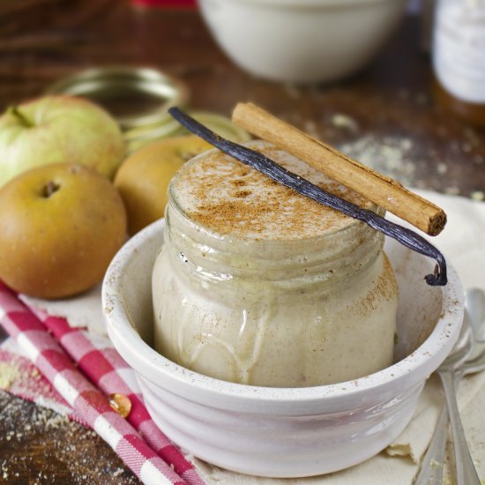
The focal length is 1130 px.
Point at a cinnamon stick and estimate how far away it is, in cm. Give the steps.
Location: (343, 168)
Edges: (235, 108), (443, 227)
Apparent span = √((443 - 235)² + (227 - 108)²) = 240 px
Actual span ≈ 8.3 cm
Depth = focal length · actual span / apparent span = 1130 · 8.3 / 240 = 39.1 cm
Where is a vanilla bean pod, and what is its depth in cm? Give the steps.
Location: (319, 194)
Edges: (171, 112), (443, 263)
Apparent span = √((443 - 171)² + (263 - 112)²) = 311 px
Actual span ≈ 10.6 cm
Depth = focal length · actual span / apparent span = 1130 · 10.6 / 311 = 38.5 cm
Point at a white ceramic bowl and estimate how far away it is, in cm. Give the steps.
Location: (279, 410)
Edges: (137, 373), (422, 384)
Apparent span = √((422 - 137)² + (384 - 373)²) = 285 px
Actual span ≈ 9.7 cm
Depth = focal length · actual span / apparent span = 1130 · 9.7 / 285 = 38.5 cm
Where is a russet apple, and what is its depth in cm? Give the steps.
Location: (153, 176)
Edges: (128, 228), (184, 135)
Apparent span = √((184 - 128)² + (228 - 135)²) = 109 px
Actual span ≈ 4.9 cm
Depth = focal length · actual span / apparent span = 1130 · 4.9 / 109 = 50.8 cm
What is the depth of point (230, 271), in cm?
37.0
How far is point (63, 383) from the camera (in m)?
0.435
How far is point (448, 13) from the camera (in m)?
0.654
